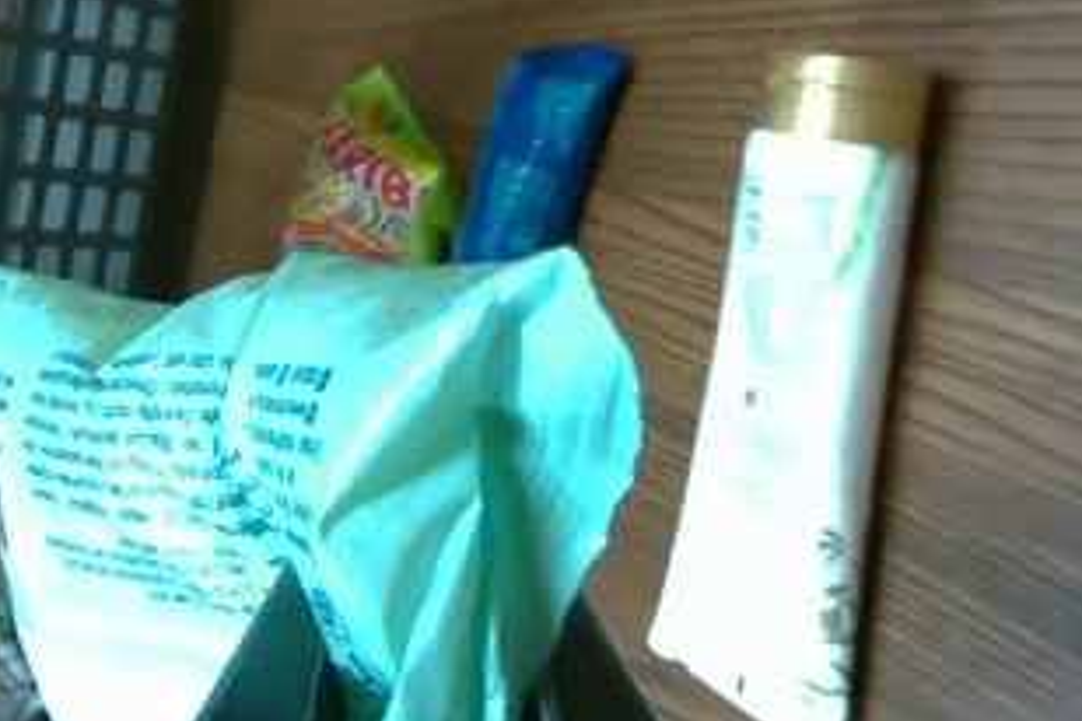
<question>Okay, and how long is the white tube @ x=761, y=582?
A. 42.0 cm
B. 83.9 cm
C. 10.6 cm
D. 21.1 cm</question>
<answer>D</answer>
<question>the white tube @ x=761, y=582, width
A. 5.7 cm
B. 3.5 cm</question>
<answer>A</answer>
